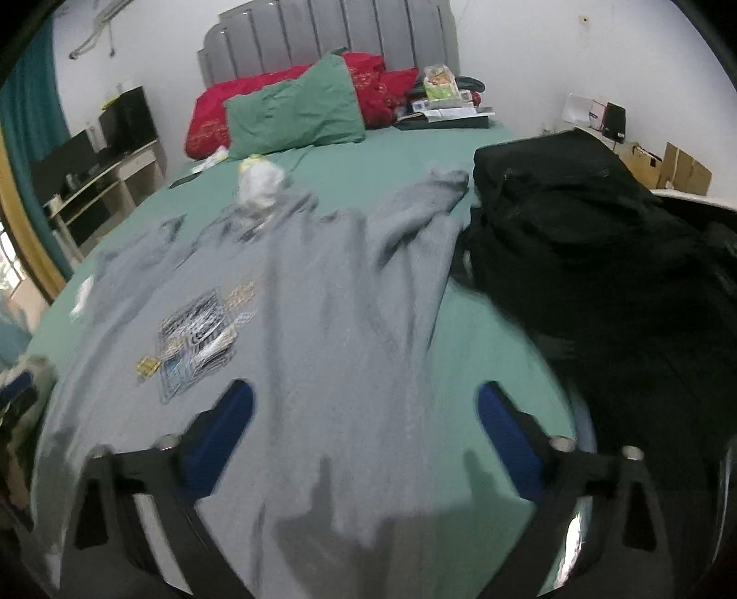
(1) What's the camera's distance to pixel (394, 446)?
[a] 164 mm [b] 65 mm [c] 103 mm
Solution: [a]
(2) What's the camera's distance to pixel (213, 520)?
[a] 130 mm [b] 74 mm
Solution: [a]
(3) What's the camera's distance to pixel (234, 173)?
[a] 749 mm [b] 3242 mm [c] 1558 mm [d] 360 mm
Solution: [a]
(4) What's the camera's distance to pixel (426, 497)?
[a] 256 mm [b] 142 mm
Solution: [b]
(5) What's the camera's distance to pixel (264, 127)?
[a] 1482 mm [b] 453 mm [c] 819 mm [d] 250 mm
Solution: [c]
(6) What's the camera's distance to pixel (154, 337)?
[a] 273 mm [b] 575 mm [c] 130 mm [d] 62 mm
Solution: [a]
